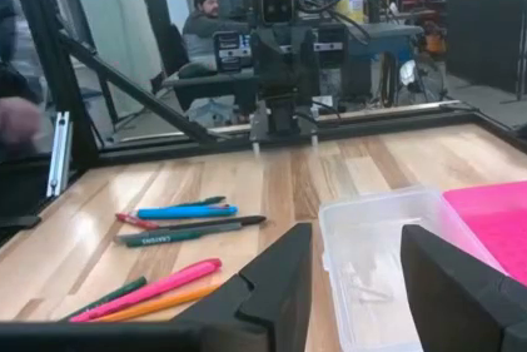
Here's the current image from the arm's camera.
### If you kept only the pixel columns with index above width / 2, would the orange pencil seen at 167,302 still be visible?
no

### If a marble started at the orange pencil seen at 167,302 and rolled straight toward the left edge of the photo, would it cross the photo's centre line?
no

### If this image is rotated 90 degrees clockwise, would the bright pink marker seen at 198,271 end up above or below the gripper?
above

